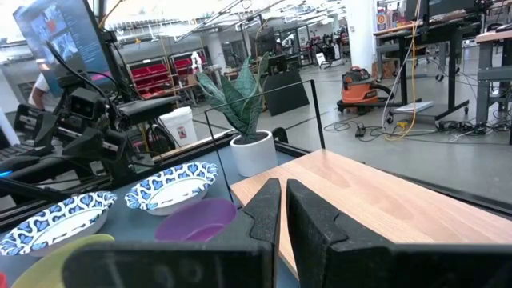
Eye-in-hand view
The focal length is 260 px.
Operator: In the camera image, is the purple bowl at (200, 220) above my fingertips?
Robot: No.
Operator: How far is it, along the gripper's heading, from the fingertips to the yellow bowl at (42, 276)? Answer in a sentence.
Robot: Along the gripper's pointing direction, the yellow bowl at (42, 276) lies ahead of the fingertips by 7.1 inches.
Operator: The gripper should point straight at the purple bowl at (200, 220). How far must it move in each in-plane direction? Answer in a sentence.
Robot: To center the purple bowl at (200, 220) on the tool axis, the gripper moves 4.0 inches left and 7.9 inches down.
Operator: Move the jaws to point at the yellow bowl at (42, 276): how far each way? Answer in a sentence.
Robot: In its own frame, the gripper should go toward the yellow bowl at (42, 276) by 12.5 inches left and 9.7 inches down.
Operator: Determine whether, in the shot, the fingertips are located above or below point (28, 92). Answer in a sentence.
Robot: The fingertips appear below point (28, 92) in the shot.
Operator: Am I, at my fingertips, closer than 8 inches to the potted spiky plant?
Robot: No.
